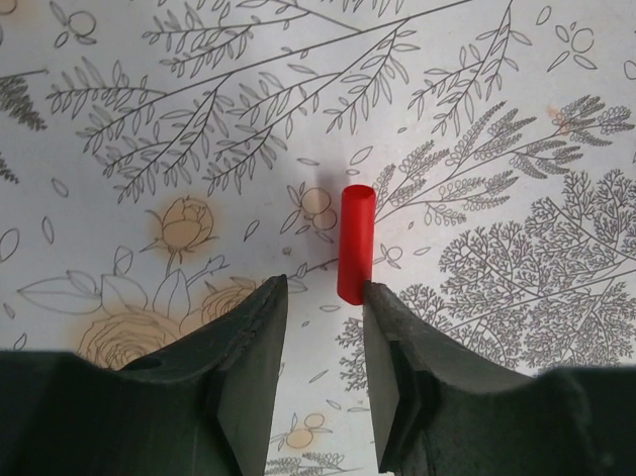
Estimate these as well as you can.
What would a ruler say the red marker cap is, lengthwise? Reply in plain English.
It measures roughly 1.7 in.

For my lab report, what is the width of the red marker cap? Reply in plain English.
Close to 0.5 in.

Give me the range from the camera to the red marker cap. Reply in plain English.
Close to 5.7 in.

